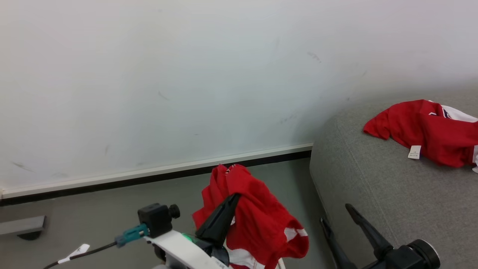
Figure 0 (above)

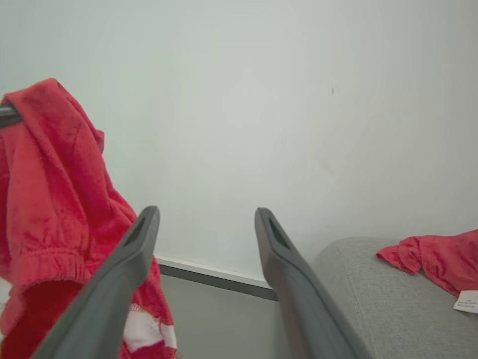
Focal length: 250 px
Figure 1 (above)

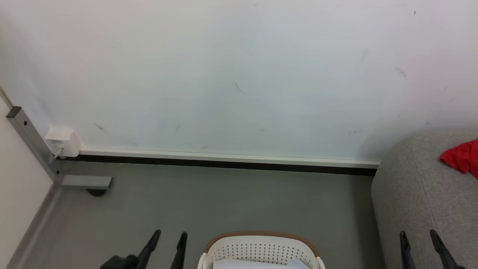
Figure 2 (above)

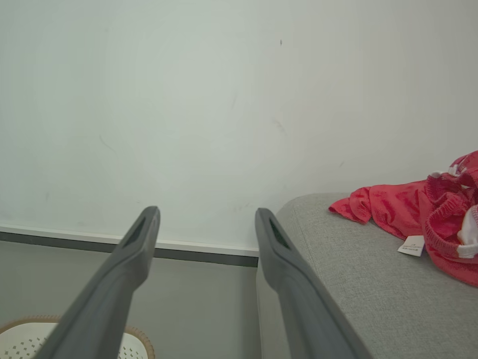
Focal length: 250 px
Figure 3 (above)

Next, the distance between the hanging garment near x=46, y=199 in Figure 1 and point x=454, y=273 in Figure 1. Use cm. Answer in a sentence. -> I get 46.2 centimeters.
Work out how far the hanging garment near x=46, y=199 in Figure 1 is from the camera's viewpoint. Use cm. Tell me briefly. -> Estimated at 12.4 centimeters.
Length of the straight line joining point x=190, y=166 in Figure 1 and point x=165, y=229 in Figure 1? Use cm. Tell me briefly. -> roughly 22.9 centimeters
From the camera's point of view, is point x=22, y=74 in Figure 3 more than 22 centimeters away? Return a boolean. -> True
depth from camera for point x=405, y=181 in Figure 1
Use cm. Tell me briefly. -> Depth: 57.8 centimeters.
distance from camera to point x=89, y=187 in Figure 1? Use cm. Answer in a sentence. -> Point x=89, y=187 in Figure 1 sits about 14.4 centimeters away.
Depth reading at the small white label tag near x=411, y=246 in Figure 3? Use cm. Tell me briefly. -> About 31.3 centimeters.
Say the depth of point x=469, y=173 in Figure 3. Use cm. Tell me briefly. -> Roughly 29.1 centimeters.
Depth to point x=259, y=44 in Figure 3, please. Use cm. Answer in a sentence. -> I'd say 50.5 centimeters.
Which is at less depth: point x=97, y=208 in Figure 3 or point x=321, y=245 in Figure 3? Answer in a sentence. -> Point x=321, y=245 in Figure 3 is closer to the camera.
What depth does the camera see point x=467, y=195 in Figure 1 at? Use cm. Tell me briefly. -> Around 56.6 centimeters.
